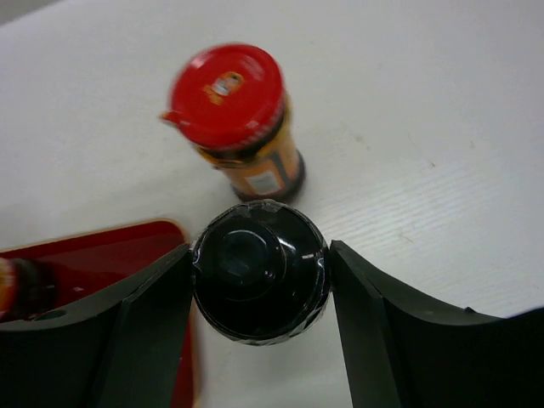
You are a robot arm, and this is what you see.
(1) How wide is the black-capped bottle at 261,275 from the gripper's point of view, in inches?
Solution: 2.1 in
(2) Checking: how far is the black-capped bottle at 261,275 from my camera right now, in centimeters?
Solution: 12.1 cm
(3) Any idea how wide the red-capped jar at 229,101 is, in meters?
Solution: 0.059 m
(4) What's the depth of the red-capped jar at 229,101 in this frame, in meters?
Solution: 0.177 m
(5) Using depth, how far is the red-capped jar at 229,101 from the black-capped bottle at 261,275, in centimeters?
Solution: 10.1 cm
